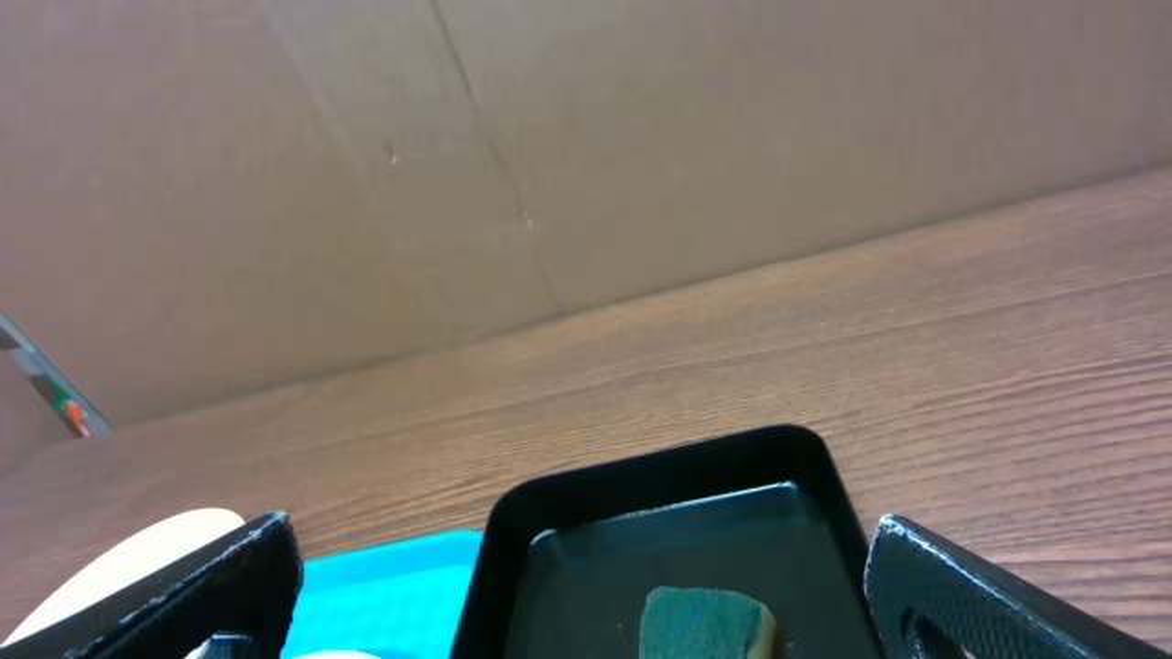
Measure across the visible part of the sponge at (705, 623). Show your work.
Physical size ~ 5.6 cm
Edge pixels: (641, 623), (775, 623)
Size in pixels = 775 - 641 = 134 px
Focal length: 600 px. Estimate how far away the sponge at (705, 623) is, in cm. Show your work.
Distance from the camera = focal length * physical size / size in pixels = 600 * 5.6 / 134 = 25.1 cm
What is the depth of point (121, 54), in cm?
58.4
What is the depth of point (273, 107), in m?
0.59
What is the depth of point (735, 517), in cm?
33.2
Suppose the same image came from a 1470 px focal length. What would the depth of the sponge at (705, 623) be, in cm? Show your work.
Distance from the camera = focal length * physical size / size in pixels = 1470 * 5.6 / 134 = 61.4 cm
